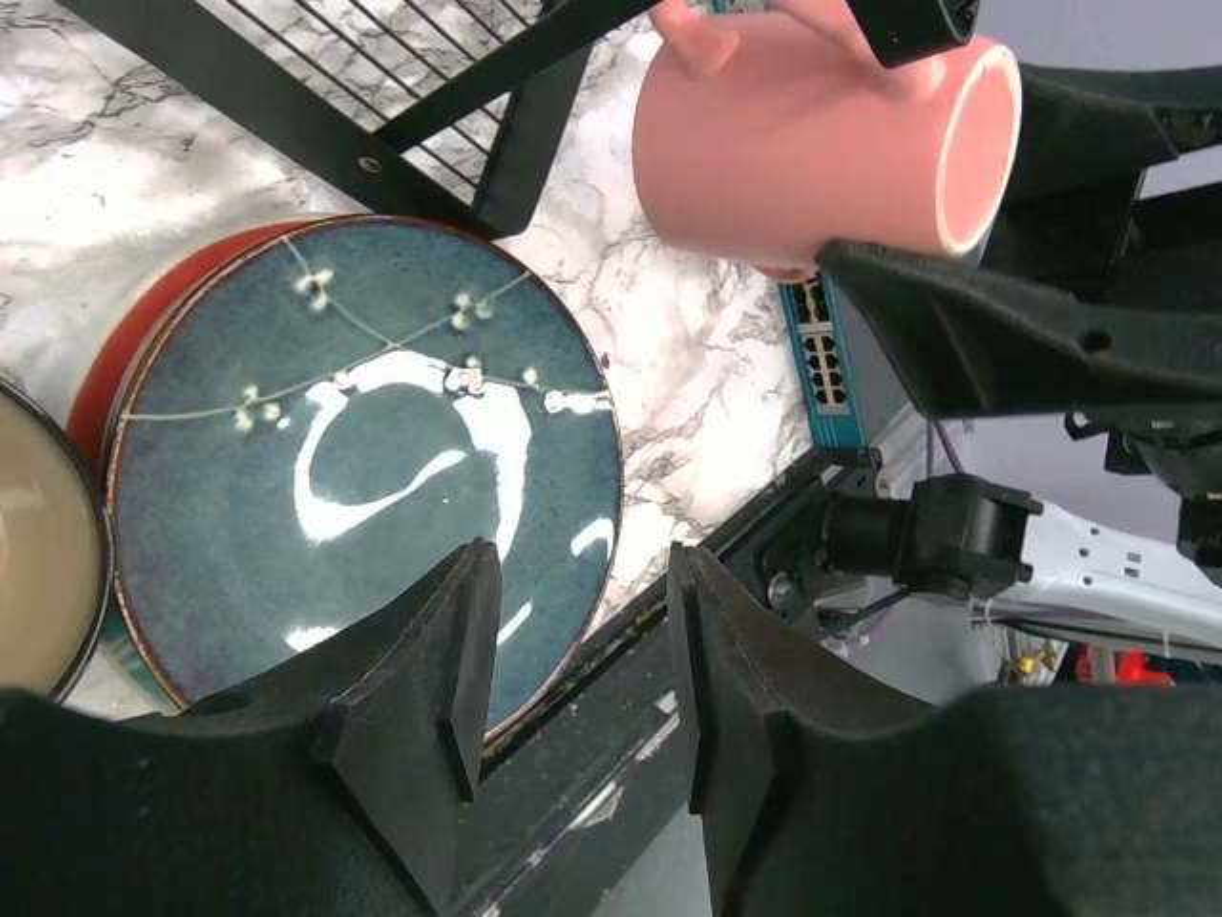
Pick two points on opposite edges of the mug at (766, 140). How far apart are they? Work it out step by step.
Actual size ≈ 12.1 cm
Endpoints: (632, 140), (1016, 140)
Size in pixels = 1016 - 632 = 384 px
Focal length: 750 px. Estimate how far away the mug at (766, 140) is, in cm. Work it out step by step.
Depth = focal length · actual size / size in pixels = 750 · 12.1 / 384 = 23.6 cm
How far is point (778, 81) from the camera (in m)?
0.219
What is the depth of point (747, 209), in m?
0.239
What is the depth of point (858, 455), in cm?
58.9
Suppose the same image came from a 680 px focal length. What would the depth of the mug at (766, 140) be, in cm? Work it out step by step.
Depth = focal length · actual size / size in pixels = 680 · 12.1 / 384 = 21.4 cm
